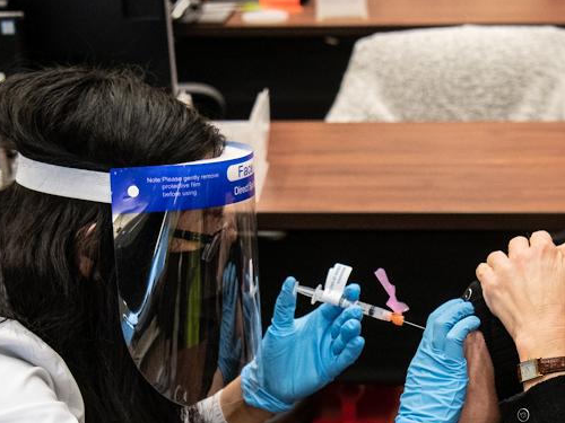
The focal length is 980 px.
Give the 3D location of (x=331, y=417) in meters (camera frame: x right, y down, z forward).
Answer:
(0.12, 0.50, 2.36)

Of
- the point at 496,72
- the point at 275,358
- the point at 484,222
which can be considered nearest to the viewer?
the point at 275,358

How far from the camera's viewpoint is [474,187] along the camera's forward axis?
2.32 metres

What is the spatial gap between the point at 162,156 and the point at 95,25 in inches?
50.4

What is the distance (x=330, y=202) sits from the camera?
90.1 inches

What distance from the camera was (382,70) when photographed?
3075mm

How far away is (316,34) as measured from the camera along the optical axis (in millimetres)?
3959

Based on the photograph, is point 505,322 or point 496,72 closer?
point 505,322

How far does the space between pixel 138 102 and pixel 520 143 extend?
152 centimetres

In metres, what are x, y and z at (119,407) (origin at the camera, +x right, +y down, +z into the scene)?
(-0.24, 0.29, 1.44)

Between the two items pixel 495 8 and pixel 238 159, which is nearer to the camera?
pixel 238 159

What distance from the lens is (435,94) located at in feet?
10.00

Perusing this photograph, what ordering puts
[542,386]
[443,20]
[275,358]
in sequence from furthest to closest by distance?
[443,20] → [275,358] → [542,386]

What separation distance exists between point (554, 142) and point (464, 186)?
408mm

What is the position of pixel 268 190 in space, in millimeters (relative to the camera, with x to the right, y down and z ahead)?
(-33, -52, 2385)

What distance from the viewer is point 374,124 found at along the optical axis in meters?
2.80

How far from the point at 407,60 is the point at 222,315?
68.5 inches

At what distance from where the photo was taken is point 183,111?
1.37 m

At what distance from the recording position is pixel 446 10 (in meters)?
4.01

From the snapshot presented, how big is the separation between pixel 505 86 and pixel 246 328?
68.9 inches

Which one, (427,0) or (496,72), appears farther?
(427,0)

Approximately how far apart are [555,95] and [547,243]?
173cm

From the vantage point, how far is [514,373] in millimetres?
1406
